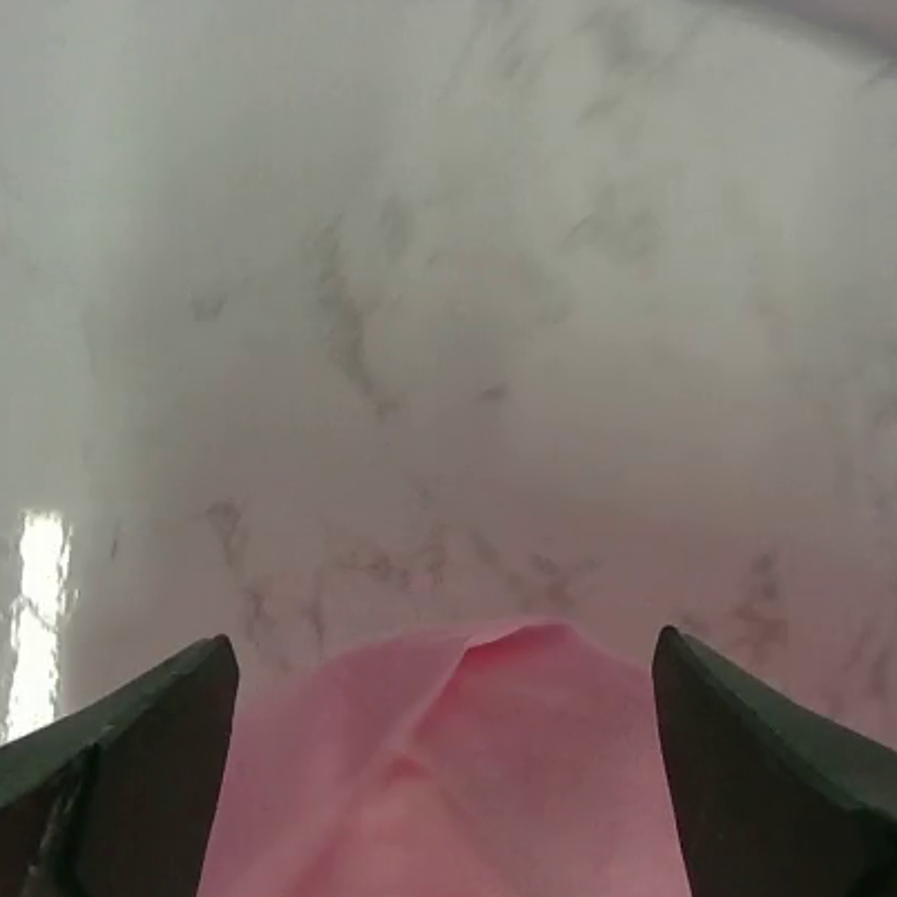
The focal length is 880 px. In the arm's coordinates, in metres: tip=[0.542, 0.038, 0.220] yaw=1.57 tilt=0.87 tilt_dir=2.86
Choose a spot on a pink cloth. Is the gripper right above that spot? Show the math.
Pink cloth: at (445, 882)
Spot straight below the gripper: (283, 560)
Gap right in the image ~ 0.050 m
Gap up in the image ~ -0.117 m
Image right, in the arm's axes = (cos(yaw), sin(yaw)) = (cos(1.57), sin(1.57)) = (0.001, 1.000)
Image up, in the arm's axes = (-sin(yaw), cos(yaw)) = (-1.000, 0.001)
Move = gap right * image right + gap up * image up = 0.050 * (0.001, 1.000) + (-0.117) * (-1.000, 0.001) = (0.117, 0.050) m
Target = tip + move = (0.542, 0.038) + (0.117, 0.050) = (0.659, 0.088) m
Distance to move = sqrt(0.117**2 + 0.050**2) = 0.127 m
Lined up (within 0.02 m)? 0.127 >= 0.02, so no
